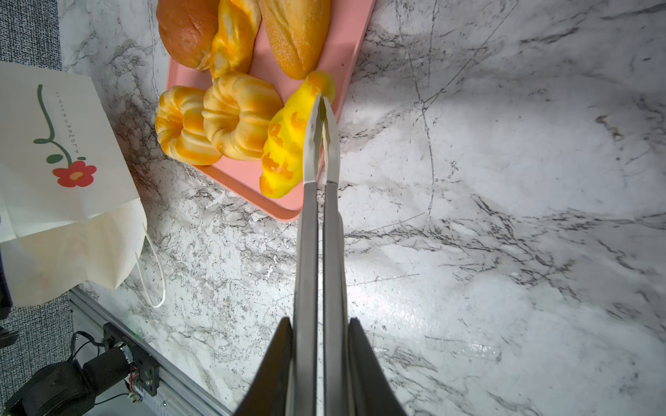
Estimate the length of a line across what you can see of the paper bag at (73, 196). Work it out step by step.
True span ≈ 29.9 cm
Edges: (73, 75), (73, 286)
Span in pixels = 286 − 75 = 211 px
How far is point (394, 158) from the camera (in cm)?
21.6
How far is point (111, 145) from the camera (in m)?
0.326
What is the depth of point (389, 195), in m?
0.222
